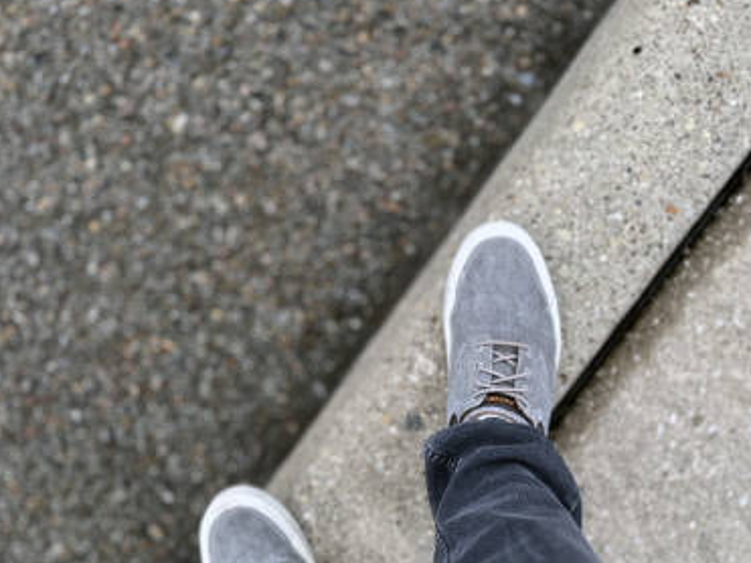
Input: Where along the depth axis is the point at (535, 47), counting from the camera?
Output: 1.008m
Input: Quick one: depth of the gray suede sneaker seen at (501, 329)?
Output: 0.929m
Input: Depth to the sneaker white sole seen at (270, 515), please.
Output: 0.937m
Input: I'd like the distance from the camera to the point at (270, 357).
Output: 1.012m
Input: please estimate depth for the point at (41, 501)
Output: 1.016m
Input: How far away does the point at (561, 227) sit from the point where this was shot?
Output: 0.925m
